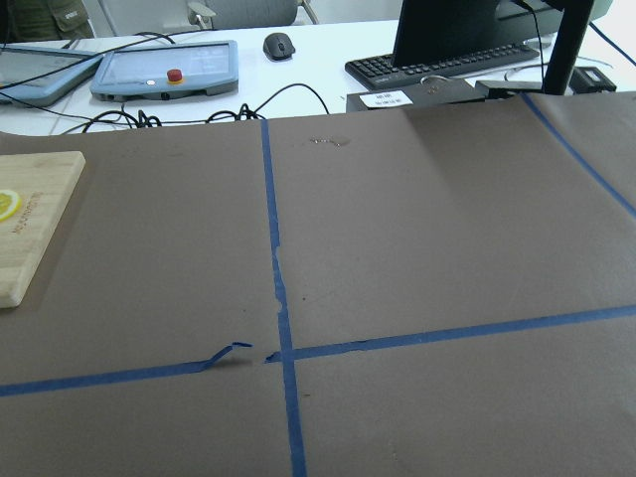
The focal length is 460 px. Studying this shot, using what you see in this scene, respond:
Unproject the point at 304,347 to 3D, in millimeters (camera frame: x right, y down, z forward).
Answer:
(-12, 93, 387)

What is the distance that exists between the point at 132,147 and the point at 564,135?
23.19 inches

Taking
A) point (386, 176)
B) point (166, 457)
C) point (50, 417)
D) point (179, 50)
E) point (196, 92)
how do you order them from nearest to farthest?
point (166, 457)
point (50, 417)
point (386, 176)
point (196, 92)
point (179, 50)

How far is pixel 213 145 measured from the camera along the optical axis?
62.0 cm

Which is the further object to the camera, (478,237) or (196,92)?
(196,92)

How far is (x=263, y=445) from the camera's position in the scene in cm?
32.6

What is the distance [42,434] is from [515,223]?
0.476 metres

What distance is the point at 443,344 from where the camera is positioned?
0.388m

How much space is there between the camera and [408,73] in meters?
0.981

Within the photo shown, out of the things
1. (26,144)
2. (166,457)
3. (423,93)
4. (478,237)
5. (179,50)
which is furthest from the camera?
(179,50)

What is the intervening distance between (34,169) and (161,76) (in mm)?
482

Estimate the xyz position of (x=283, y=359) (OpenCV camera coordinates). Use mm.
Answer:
(-29, 101, 378)

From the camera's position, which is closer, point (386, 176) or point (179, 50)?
point (386, 176)

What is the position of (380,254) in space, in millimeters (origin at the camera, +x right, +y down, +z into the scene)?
(62, 18, 467)

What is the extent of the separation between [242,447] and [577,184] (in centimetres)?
48.1

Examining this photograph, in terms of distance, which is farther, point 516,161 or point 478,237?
point 516,161

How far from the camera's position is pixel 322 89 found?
964 millimetres

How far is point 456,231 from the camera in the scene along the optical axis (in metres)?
0.493

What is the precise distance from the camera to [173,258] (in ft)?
1.519

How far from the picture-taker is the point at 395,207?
0.523 meters

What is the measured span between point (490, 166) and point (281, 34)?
2.379 ft

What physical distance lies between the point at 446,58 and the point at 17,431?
0.731 meters

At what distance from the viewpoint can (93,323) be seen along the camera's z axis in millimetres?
405
